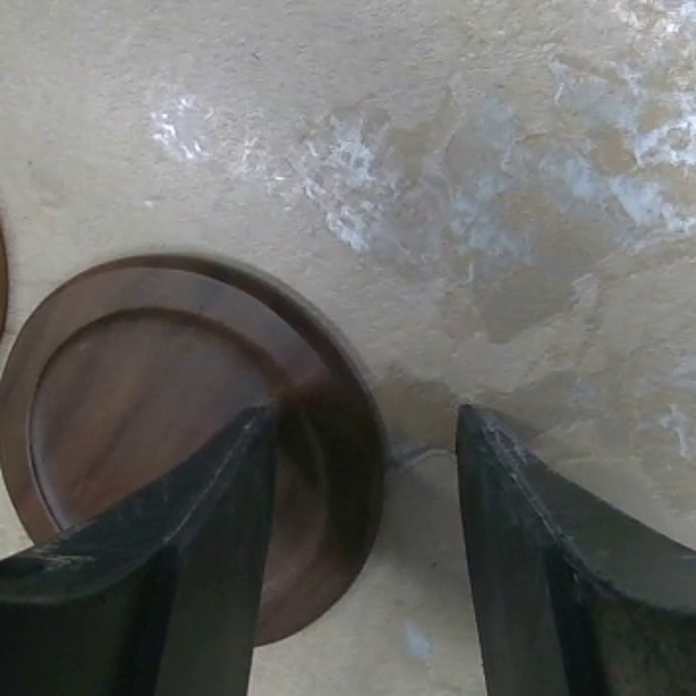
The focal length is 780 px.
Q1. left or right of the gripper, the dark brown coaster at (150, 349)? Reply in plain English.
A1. Aligning the TCP with the dark brown coaster at (150, 349) requires a shift to the left.

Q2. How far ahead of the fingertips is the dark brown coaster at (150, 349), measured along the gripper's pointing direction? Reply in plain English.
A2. The remaining forward travel before the fingers are even with the dark brown coaster at (150, 349) is 0.018 meters.

